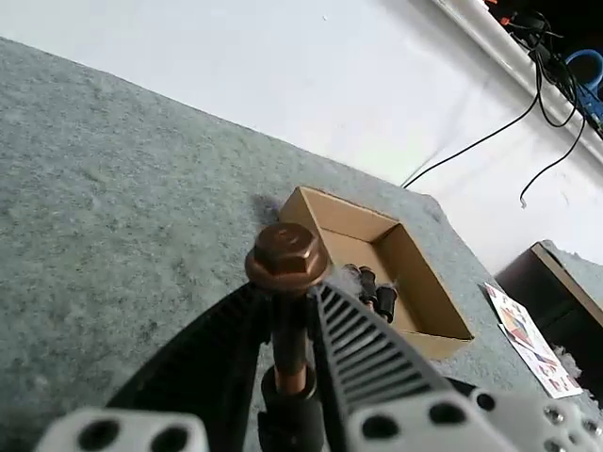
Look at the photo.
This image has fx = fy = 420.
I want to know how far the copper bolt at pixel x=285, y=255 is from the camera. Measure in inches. roughly 4.4 in
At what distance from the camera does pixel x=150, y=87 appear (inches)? roughly 17.7 in
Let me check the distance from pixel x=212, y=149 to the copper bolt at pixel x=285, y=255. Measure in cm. roughly 34.9 cm
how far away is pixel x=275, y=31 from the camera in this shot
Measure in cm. roughly 46.6 cm
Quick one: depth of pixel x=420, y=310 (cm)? roughly 43.4 cm
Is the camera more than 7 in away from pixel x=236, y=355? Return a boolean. false
